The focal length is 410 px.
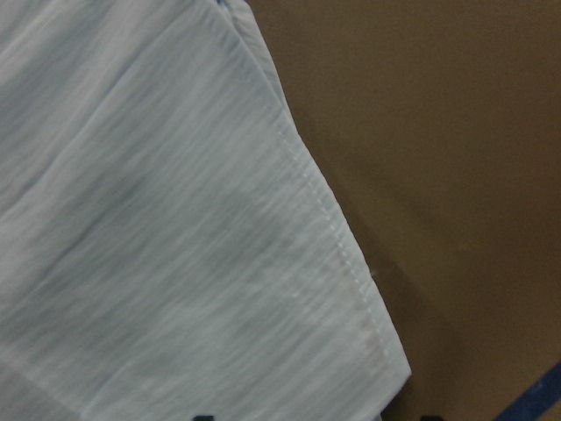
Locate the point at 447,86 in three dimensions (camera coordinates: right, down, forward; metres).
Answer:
(0.063, -0.047, 0.154)

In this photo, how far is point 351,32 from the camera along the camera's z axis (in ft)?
0.522

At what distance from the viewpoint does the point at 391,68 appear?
0.157 m

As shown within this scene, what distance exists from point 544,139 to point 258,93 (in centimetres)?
10.9

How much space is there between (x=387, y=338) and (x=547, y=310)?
5.9 centimetres

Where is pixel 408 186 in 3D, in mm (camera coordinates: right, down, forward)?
(48, -9, 152)

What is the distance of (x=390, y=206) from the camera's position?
0.500ft

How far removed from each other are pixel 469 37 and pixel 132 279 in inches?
6.23

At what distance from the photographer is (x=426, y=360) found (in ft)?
0.482

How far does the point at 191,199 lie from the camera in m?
0.155

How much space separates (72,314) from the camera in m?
0.153

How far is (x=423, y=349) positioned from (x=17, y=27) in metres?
0.206

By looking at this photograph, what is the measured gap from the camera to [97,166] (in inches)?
6.18

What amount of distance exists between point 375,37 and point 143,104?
0.310 ft

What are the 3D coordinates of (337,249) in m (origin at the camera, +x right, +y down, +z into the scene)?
(0.021, 0.015, 0.150)

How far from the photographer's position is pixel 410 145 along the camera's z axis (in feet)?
0.504

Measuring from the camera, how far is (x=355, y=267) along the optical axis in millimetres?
149

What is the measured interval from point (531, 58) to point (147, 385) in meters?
0.189
